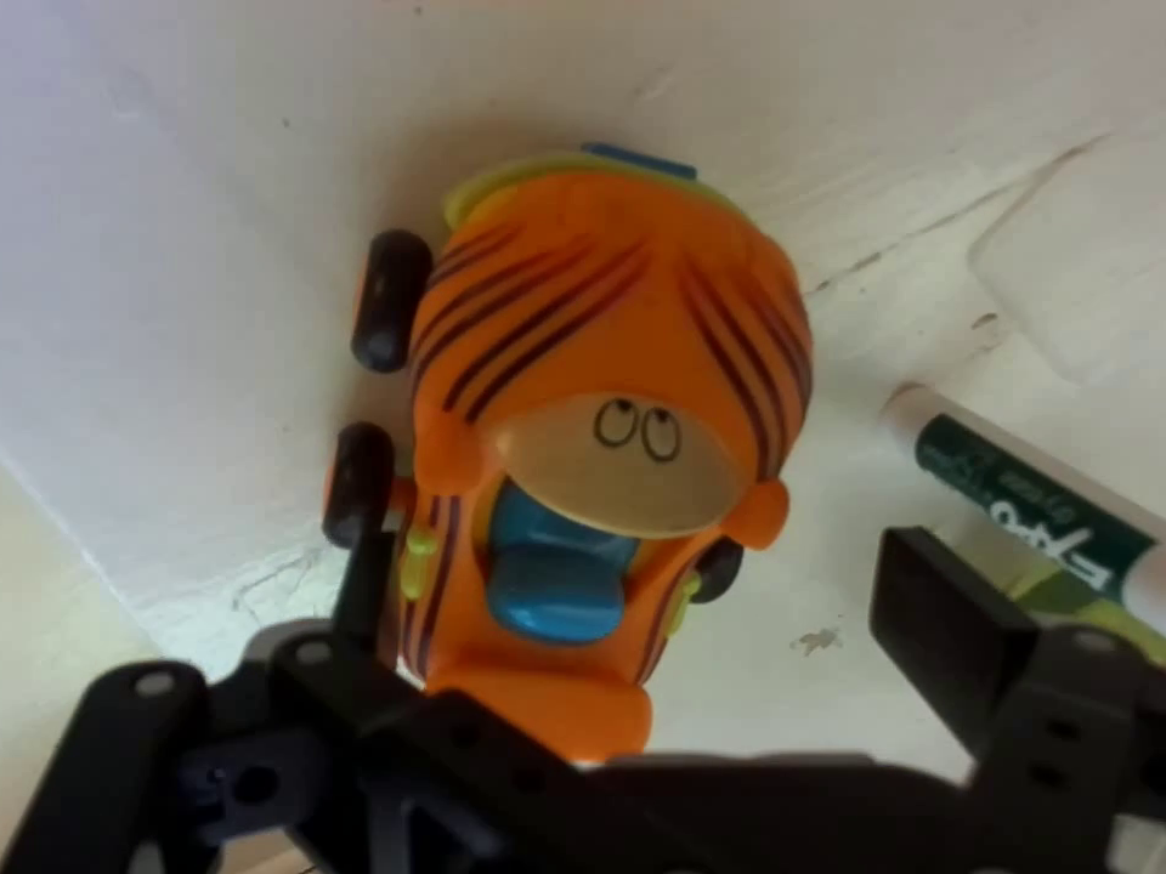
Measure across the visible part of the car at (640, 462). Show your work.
Physical span ≈ 7.0 cm
Edge pixels: (412, 418), (786, 490)
Span in pixels = √((786 − 412)² + (490 − 418)²) = 381 px
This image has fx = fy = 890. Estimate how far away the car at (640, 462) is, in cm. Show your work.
Distance = focal length × physical span / span in pixels = 890 × 7.0 / 381 = 16.4 cm
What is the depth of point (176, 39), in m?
0.18
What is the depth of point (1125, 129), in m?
0.20
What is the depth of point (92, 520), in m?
0.21
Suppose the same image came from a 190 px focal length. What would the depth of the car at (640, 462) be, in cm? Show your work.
Distance = focal length × physical span / span in pixels = 190 × 7.0 / 381 = 3.5 cm
